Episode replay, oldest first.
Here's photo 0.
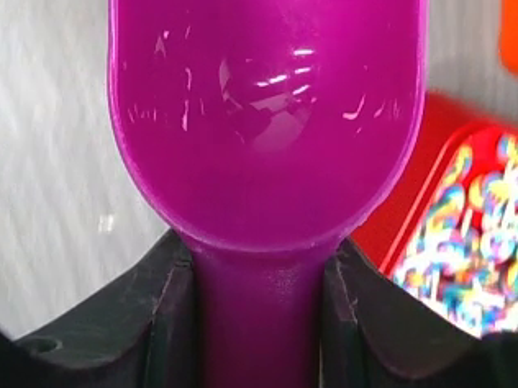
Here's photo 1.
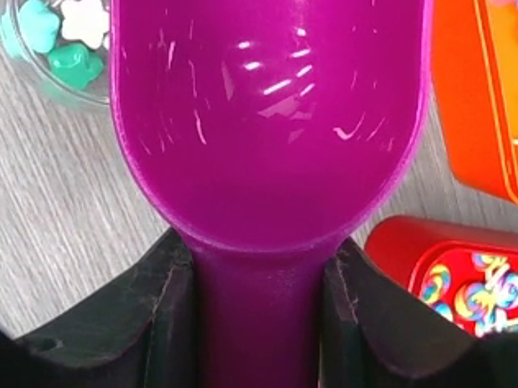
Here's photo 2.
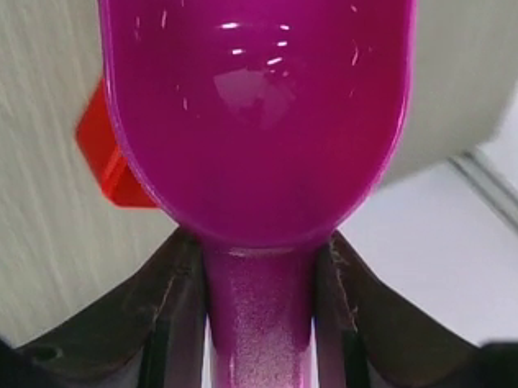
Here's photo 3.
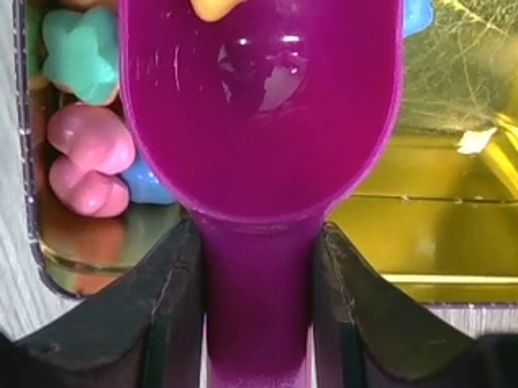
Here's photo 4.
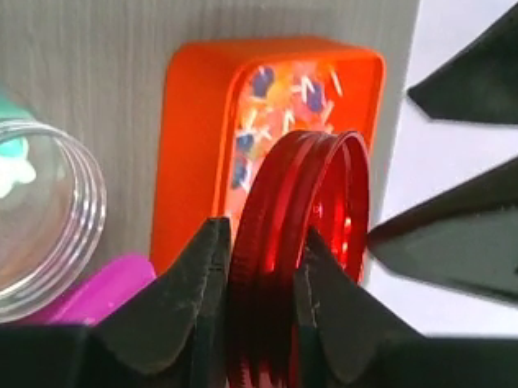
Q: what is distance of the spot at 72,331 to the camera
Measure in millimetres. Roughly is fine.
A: The spot at 72,331 lies at roughly 39 mm from the camera.
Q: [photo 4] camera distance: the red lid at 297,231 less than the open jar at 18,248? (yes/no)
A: yes
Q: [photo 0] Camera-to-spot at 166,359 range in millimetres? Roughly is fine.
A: The camera's distance to the spot at 166,359 comes out to 80 mm.
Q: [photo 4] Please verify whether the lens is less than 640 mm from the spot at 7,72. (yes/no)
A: yes
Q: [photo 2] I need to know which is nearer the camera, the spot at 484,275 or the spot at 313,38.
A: When the spot at 484,275 and the spot at 313,38 are compared by distance to the camera, the closer is the spot at 313,38.
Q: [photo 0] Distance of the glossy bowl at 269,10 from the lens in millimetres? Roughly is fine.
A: Seen from the camera, the glossy bowl at 269,10 lies at a depth of 133 mm.
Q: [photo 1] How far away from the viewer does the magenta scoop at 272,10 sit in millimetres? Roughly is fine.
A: The depth of the magenta scoop at 272,10 is 129 mm.
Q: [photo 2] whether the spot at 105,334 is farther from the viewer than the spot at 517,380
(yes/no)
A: yes
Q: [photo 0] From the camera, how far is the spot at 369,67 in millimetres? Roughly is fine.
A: The distance from the camera to the spot at 369,67 is 127 mm.
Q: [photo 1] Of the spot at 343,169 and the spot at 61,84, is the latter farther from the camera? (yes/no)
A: yes
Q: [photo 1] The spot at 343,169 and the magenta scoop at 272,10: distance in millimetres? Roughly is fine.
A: The distance separating the spot at 343,169 and the magenta scoop at 272,10 is roughly 36 mm.
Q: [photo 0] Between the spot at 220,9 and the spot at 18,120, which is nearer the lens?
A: The nearer to the camera, of the spot at 18,120 and the spot at 220,9, is the spot at 220,9.
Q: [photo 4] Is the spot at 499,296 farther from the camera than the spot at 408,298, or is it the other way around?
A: Seen from the camera, of the spot at 499,296 and the spot at 408,298 the further one is the spot at 408,298.
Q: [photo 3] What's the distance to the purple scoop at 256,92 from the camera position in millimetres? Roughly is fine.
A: Measured from the camera, the purple scoop at 256,92 is 140 mm away.
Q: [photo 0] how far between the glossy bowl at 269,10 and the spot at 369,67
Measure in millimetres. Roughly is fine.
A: distance from the glossy bowl at 269,10 to the spot at 369,67 is roughly 25 mm
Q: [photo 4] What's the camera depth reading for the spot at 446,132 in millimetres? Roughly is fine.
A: The camera's distance to the spot at 446,132 comes out to 669 mm.
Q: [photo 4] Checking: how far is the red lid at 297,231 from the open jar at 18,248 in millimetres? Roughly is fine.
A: The actual distance between the red lid at 297,231 and the open jar at 18,248 is close to 138 mm.
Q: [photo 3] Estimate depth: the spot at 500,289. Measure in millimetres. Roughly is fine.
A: The distance from the camera to the spot at 500,289 is 214 mm.
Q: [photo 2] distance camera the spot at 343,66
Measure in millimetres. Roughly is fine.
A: The spot at 343,66 appears at a camera distance of 136 mm.
